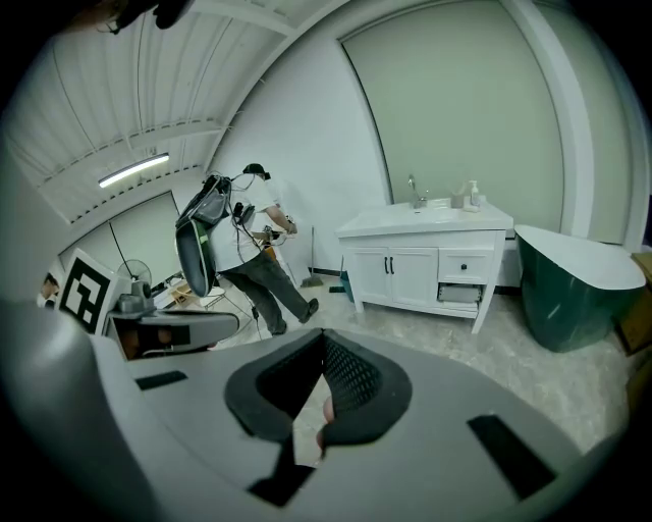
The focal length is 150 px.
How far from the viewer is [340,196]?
1.465 m

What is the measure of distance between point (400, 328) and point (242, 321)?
1726 mm

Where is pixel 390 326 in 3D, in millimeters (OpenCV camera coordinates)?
(511, 573, 1103)

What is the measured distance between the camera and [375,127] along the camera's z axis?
1.088m

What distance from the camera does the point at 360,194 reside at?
1.340 m

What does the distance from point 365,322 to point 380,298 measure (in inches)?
10.82

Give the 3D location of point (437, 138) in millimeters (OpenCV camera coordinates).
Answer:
(853, -891, 856)

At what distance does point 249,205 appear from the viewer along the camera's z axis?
2.958ft

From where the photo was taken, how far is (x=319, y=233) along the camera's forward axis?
6.189 feet

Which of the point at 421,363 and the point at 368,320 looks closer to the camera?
the point at 421,363

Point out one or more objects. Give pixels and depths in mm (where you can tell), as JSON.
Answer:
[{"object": "white shirt", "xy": [228, 245], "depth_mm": 884}, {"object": "dark green bathtub", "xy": [571, 291]}]

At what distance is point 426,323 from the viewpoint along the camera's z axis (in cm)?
100.4

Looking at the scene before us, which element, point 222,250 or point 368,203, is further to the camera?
point 368,203

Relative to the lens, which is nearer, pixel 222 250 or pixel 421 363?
pixel 421 363

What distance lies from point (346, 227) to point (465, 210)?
0.806 meters

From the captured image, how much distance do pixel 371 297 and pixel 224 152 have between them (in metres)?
3.497

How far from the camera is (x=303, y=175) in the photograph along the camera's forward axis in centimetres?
161.0

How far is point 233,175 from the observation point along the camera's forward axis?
8.146 feet
